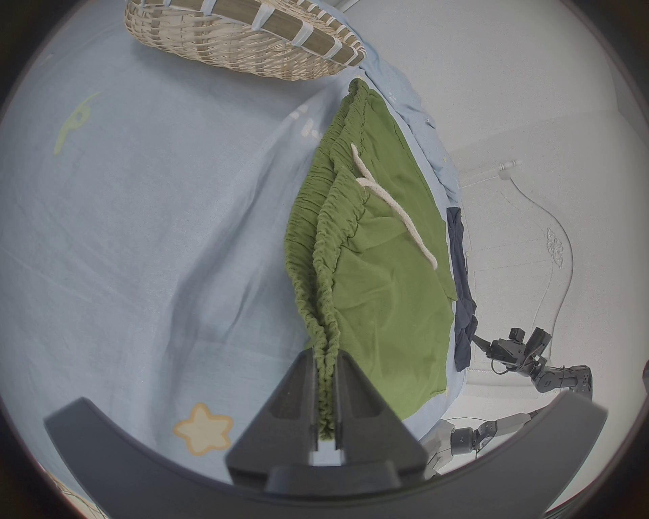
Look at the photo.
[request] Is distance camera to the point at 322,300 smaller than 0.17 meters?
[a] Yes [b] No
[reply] a
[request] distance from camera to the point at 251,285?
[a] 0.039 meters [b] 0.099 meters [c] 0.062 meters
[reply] b
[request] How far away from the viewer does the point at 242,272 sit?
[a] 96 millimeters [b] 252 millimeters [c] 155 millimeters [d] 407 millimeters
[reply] a
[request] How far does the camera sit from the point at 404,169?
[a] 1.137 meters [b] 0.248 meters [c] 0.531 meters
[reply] b
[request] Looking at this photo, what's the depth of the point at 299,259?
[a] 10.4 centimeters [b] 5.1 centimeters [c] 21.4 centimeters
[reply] a
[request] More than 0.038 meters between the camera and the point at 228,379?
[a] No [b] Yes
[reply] b
